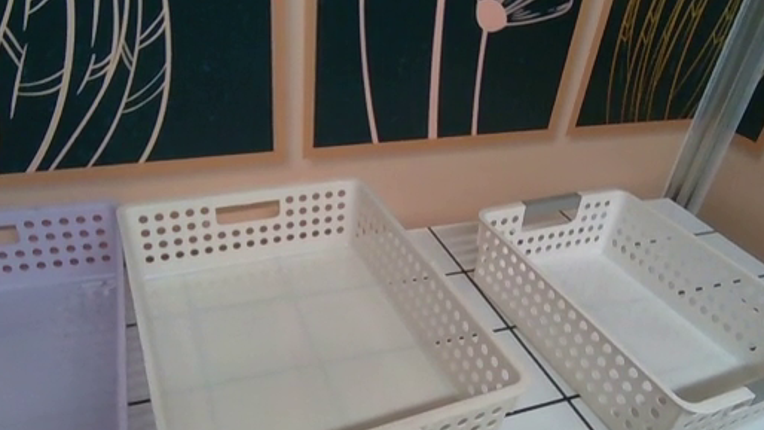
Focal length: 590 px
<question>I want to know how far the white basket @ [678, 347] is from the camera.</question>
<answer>About 59.4 cm.</answer>
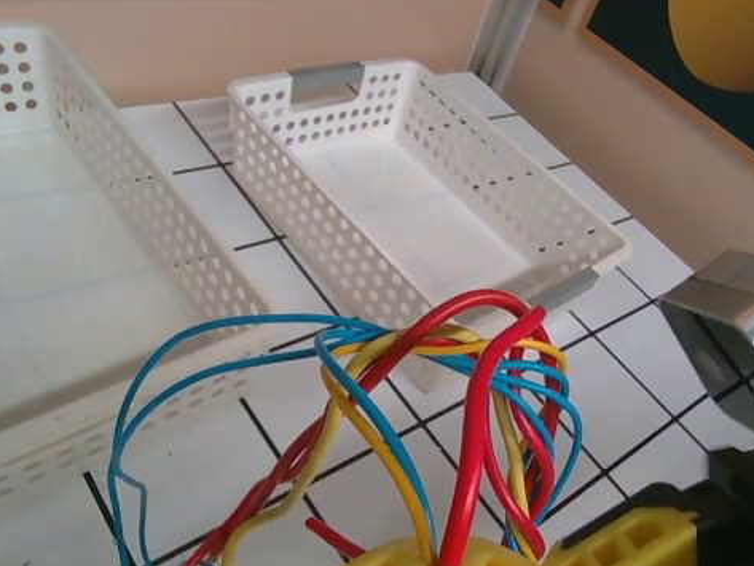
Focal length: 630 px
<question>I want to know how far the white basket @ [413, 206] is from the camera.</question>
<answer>About 59.4 cm.</answer>
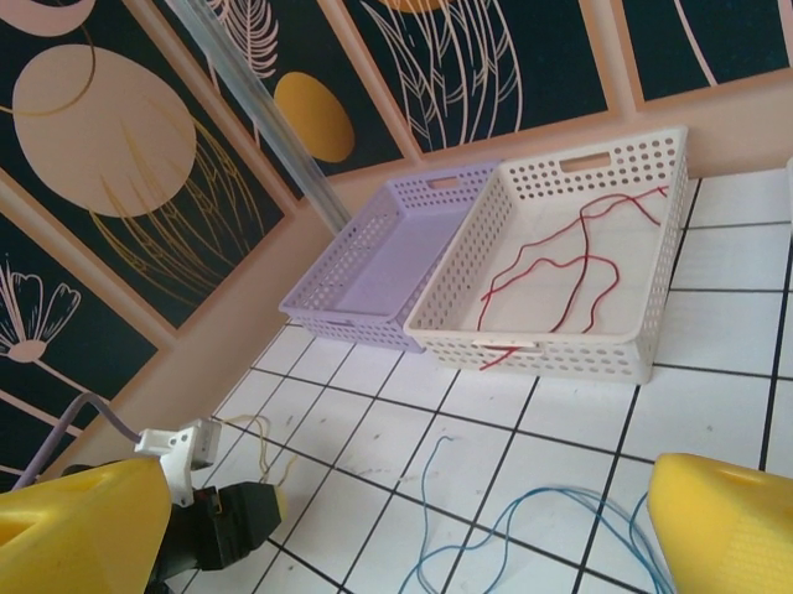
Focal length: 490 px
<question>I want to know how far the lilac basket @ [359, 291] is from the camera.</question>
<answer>About 82.8 cm.</answer>
